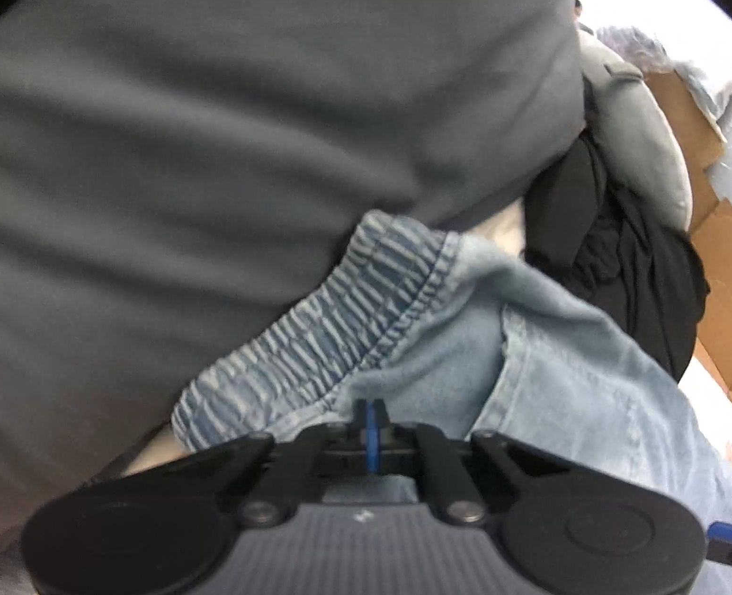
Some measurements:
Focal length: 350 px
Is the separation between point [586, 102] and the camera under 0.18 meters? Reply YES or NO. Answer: NO
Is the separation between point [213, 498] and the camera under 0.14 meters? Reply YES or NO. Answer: YES
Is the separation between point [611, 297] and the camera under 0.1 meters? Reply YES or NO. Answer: NO
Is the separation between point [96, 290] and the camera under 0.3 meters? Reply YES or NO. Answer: YES
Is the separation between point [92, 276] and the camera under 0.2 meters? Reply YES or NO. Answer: YES
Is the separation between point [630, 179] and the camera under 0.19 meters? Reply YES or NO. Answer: NO
